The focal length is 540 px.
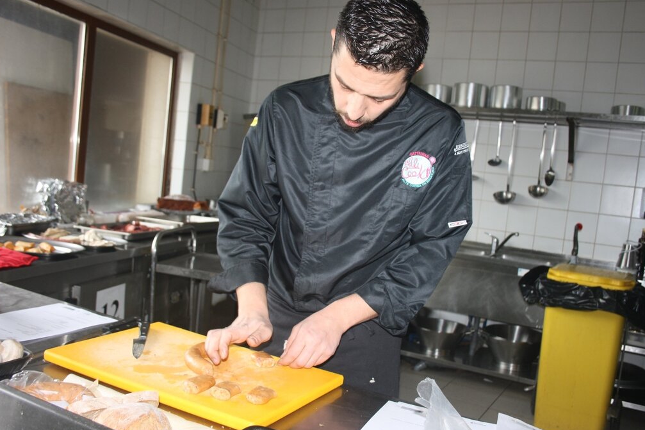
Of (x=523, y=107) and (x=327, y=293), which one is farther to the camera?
(x=523, y=107)

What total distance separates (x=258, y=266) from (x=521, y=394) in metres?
2.75

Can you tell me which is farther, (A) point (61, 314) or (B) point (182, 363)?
(A) point (61, 314)

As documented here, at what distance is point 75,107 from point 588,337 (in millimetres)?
3155

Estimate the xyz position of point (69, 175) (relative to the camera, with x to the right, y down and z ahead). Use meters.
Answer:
(-1.52, -0.23, 3.26)

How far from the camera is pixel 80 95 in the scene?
3.25 m

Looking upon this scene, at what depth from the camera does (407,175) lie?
126cm

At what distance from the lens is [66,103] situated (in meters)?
3.18

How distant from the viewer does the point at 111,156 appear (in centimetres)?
359

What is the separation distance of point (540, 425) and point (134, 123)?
10.5 feet

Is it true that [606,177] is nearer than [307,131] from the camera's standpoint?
No

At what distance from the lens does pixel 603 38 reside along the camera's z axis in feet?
12.8

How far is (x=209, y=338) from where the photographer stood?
1.03m

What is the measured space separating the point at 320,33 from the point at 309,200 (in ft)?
12.5

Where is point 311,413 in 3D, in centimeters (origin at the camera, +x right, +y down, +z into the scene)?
(-2, 33, 89)

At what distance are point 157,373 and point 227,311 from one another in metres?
2.35

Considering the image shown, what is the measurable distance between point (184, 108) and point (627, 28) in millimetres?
3250

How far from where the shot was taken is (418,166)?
1259 millimetres

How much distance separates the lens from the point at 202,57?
13.7ft

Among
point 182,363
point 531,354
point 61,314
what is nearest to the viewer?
point 182,363

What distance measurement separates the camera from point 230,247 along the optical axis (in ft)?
4.27

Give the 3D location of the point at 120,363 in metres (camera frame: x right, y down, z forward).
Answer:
(-0.37, 0.27, 1.00)

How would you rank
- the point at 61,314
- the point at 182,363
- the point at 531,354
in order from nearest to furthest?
the point at 182,363, the point at 61,314, the point at 531,354
